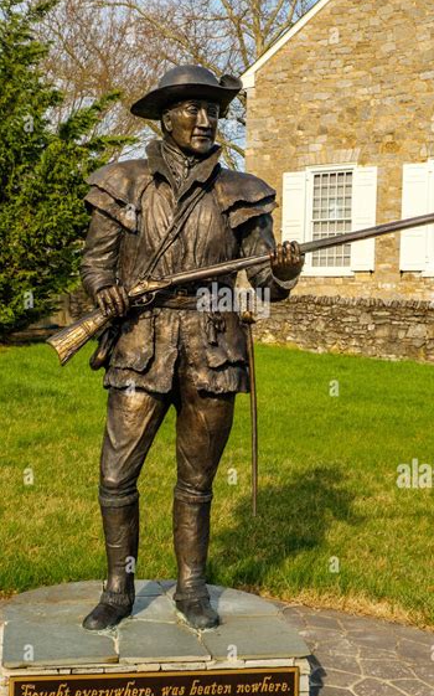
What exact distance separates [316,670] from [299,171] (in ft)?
51.5

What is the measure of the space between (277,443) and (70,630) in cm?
587

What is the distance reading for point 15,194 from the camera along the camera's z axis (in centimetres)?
1712

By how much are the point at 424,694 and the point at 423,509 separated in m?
3.57

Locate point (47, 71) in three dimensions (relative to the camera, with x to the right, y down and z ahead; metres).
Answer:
(-5.43, -8.87, 29.36)

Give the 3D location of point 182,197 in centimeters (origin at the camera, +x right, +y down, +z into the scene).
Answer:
(-17, -74, 451)

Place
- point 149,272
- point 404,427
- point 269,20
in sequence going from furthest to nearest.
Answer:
point 269,20
point 404,427
point 149,272

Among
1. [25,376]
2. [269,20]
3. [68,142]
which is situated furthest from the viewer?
[269,20]

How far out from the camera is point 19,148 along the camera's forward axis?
16866mm

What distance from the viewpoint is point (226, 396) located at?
4618 millimetres

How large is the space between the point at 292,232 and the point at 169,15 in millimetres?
12949

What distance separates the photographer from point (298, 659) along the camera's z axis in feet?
13.9

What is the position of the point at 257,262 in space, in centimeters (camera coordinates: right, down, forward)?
(19, -41, 442)

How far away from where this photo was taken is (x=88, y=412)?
38.1 feet

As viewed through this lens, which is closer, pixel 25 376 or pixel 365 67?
pixel 25 376

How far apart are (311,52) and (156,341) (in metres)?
16.2

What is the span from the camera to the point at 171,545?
6.75 meters

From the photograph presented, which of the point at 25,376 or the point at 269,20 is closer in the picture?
the point at 25,376

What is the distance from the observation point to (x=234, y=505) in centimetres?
802

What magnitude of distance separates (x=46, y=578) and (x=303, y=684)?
2.43 m

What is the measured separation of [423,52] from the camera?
58.5ft

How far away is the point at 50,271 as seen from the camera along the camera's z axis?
17.3 metres

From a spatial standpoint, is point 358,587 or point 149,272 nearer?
point 149,272
